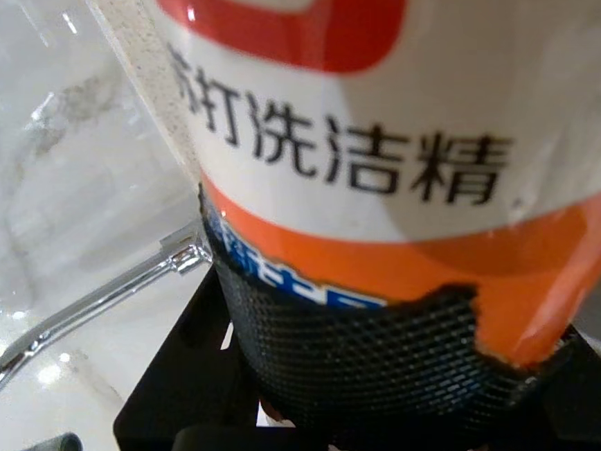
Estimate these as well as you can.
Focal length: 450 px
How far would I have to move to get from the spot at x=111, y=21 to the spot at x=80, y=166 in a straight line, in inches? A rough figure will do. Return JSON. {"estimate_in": 5}
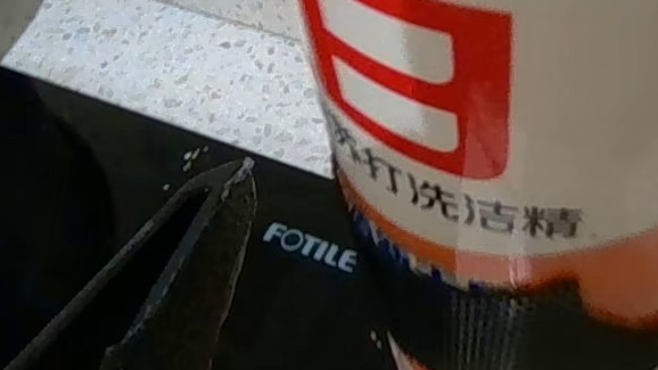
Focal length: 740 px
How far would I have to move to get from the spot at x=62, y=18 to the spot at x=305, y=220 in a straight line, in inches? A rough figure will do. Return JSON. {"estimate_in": 6}
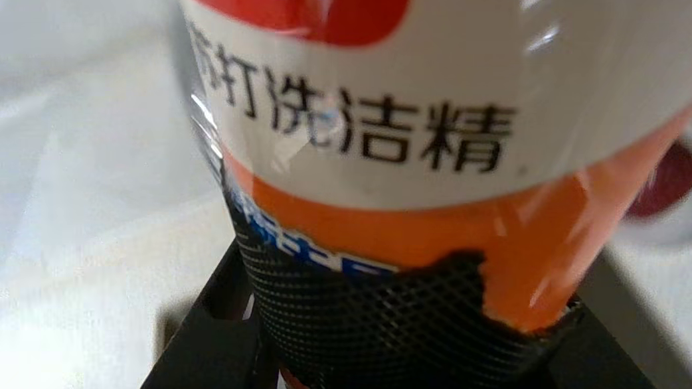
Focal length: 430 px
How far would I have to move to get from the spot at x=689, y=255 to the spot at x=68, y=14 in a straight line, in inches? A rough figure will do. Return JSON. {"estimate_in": 25}
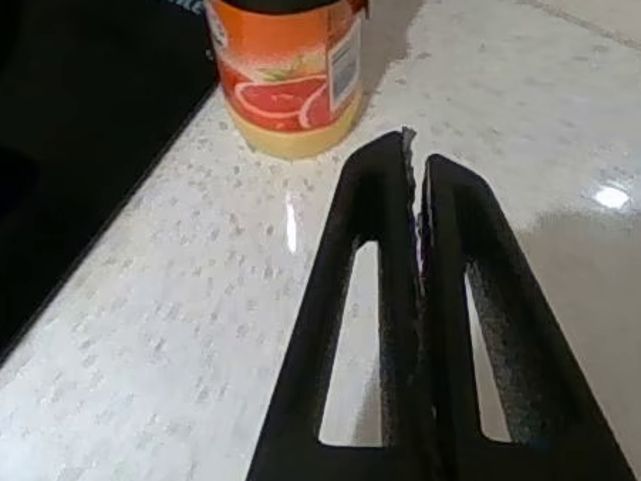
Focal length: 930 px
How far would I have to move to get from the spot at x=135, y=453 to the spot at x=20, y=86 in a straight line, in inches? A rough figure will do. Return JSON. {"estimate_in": 6}
